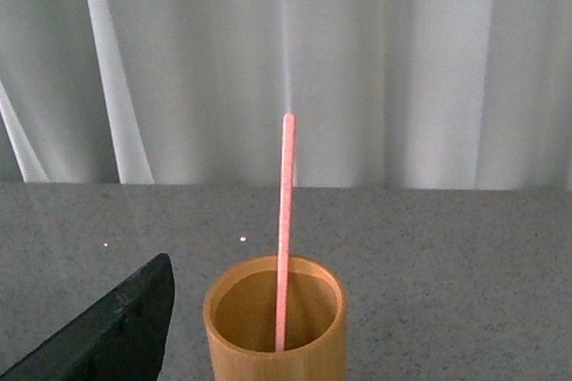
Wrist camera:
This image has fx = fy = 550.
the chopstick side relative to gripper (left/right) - Left.
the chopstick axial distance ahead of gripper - 19.2 centimeters.
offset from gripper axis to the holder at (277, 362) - Left by 4.2 centimeters, then down by 16.7 centimeters.
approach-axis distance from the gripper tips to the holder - 11.2 centimeters.
